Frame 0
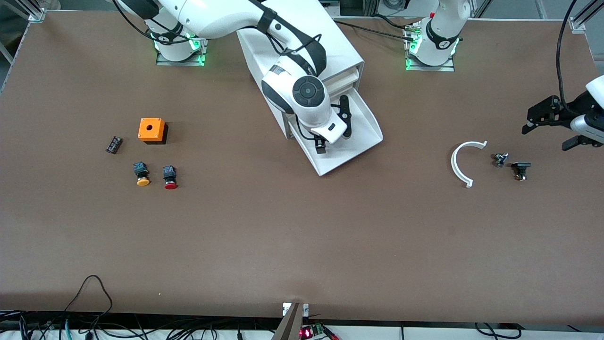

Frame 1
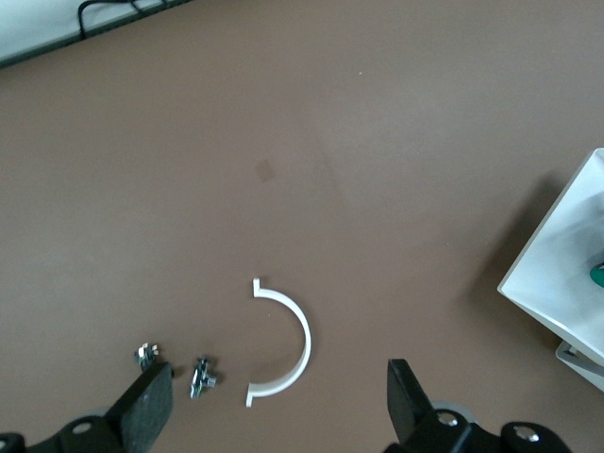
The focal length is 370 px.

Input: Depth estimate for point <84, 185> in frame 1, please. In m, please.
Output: ~0.553m
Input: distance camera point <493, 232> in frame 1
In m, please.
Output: ~0.594m
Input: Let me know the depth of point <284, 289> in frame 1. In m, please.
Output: ~0.575m
